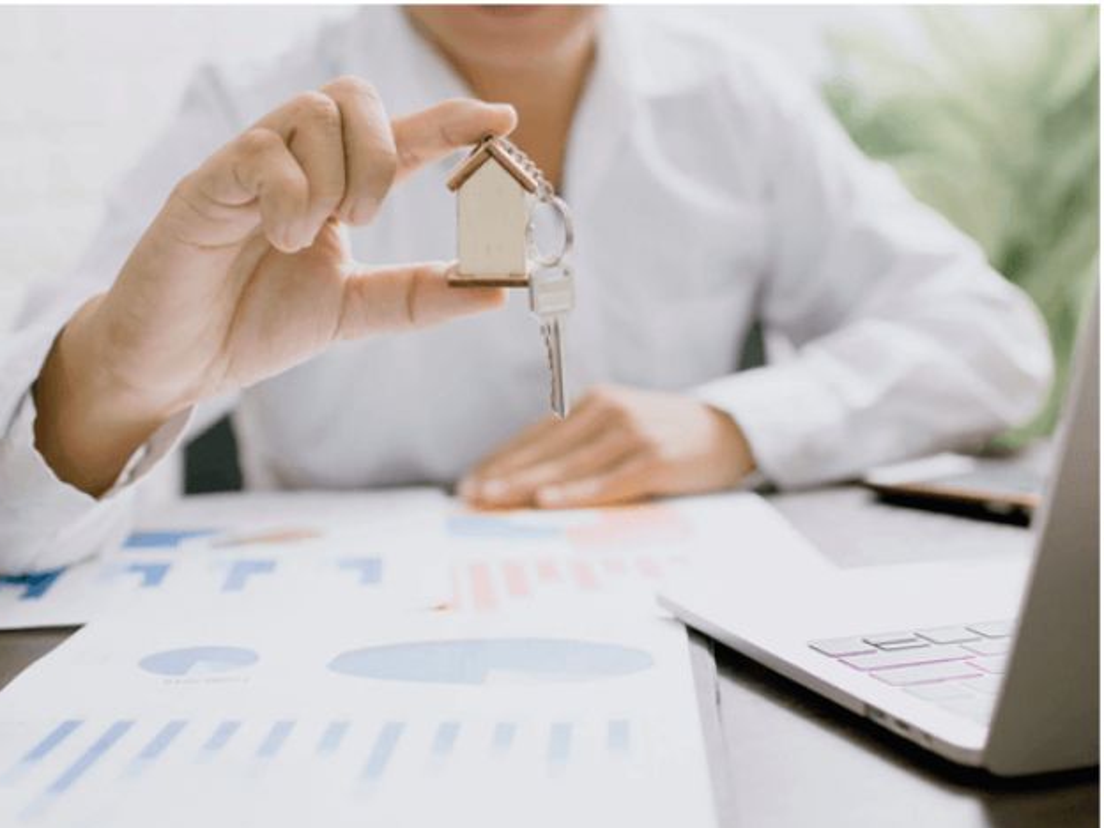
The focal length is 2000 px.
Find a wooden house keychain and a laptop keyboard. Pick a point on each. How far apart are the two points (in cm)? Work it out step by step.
Wooden house keychain: pixel (515, 243), depth ≈ 72.6 cm
Laptop keyboard: pixel (935, 662), depth ≈ 66.9 cm
Difference in the image plane ≈ 20.1 cm
Depth difference = 72.6 − 66.9 = 5.7 cm
Distance = √(difference in the image plane² + depth difference²) = √(20.1² + 5.7²) = 20.9 cm
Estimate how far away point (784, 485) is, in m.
1.078
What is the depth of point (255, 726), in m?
0.657
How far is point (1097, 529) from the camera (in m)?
0.583
